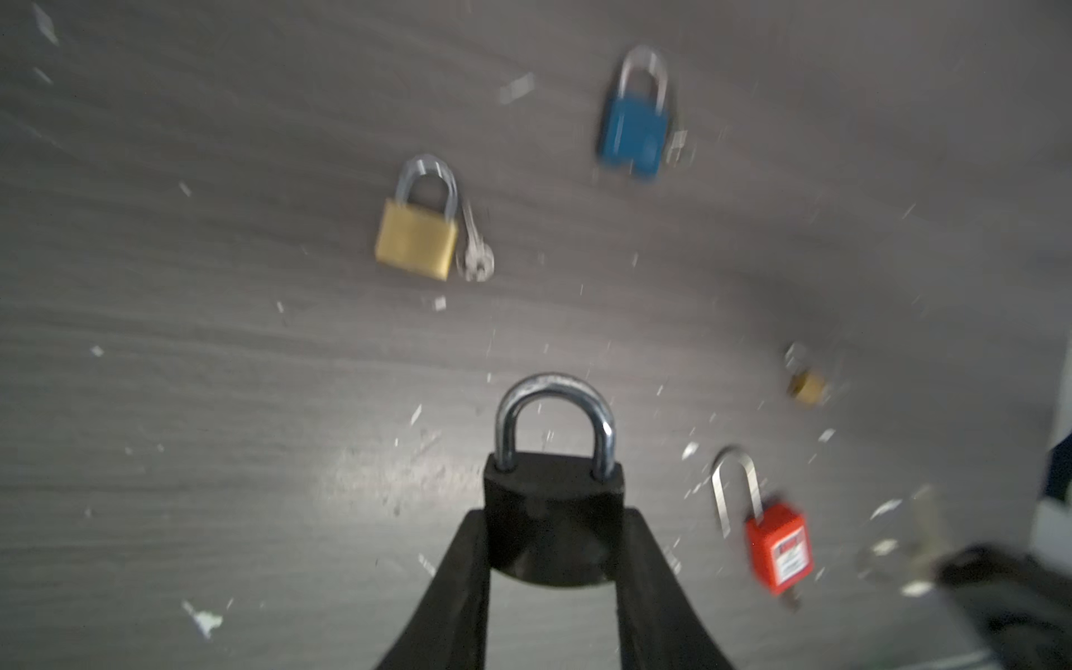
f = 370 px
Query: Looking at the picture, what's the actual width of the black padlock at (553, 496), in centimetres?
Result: Roughly 3.2 cm.
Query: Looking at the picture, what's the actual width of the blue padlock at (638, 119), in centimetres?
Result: Roughly 3.8 cm.
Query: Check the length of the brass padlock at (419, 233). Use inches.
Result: around 2.3 in
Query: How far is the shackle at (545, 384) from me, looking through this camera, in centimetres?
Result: Its depth is about 8.5 cm.
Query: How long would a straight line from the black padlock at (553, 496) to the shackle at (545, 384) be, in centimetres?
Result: I'd say 2.2 cm.
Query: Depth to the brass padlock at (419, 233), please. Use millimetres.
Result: It's 187 mm away.
